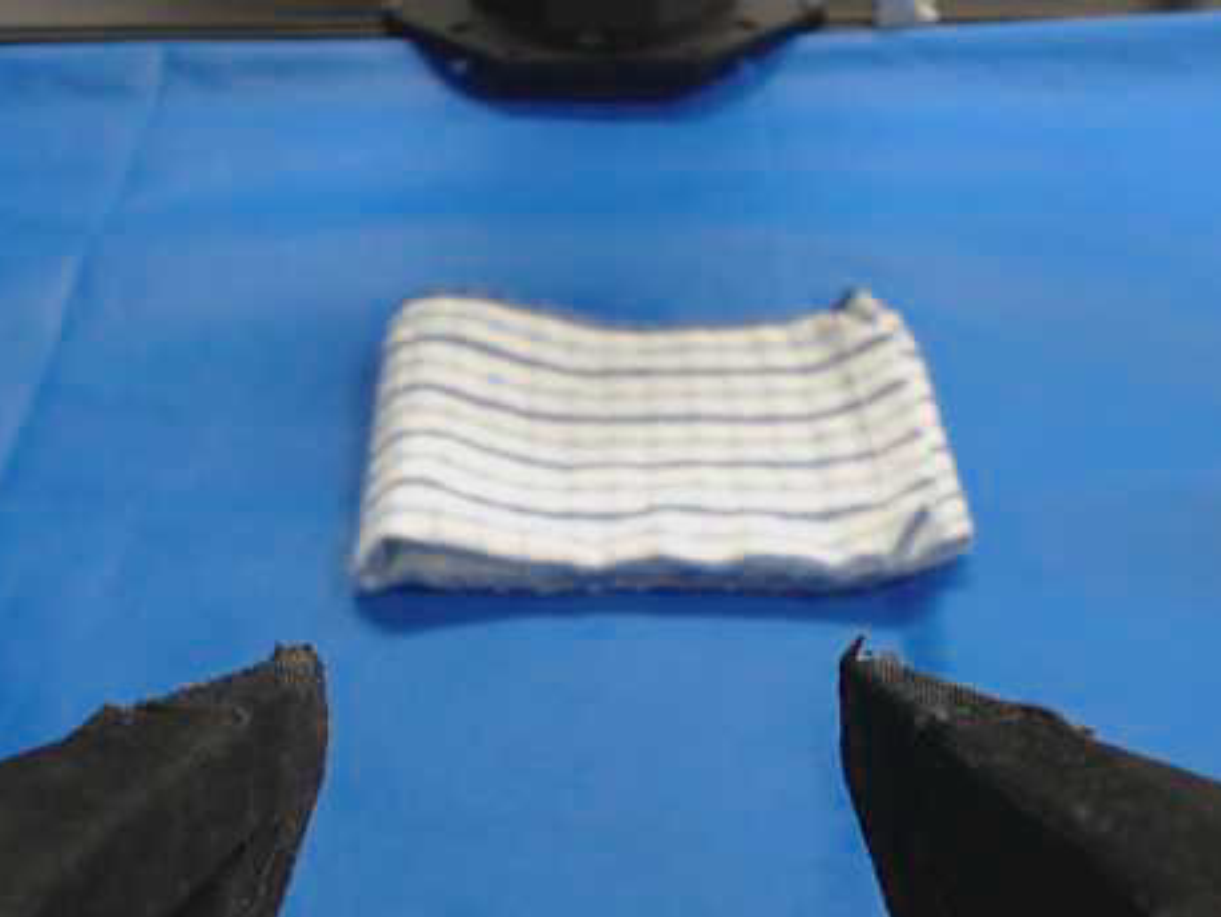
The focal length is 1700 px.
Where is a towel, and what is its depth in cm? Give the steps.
Location: (553, 451)
Endpoints: (371, 442), (947, 442)
Span in the image = 947 − 371 = 576 px
Physical span ≈ 17.8 cm
Depth = focal length × physical span / span in the image = 1700 × 17.8 / 576 = 52.5 cm
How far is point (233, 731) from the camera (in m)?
0.132
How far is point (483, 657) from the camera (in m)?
0.480
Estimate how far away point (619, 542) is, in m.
0.498
